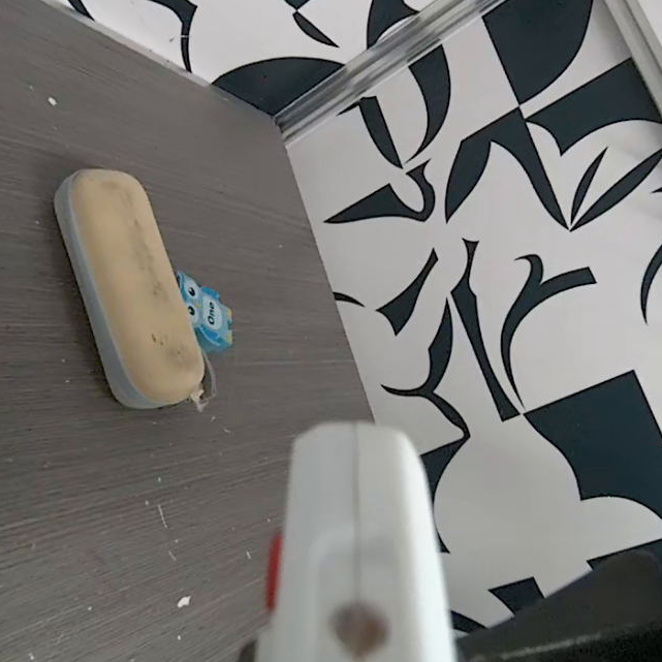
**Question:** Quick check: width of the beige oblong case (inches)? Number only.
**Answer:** 2.8

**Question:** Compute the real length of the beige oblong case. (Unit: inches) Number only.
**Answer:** 7.0

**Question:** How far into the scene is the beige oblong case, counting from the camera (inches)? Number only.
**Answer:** 19.9

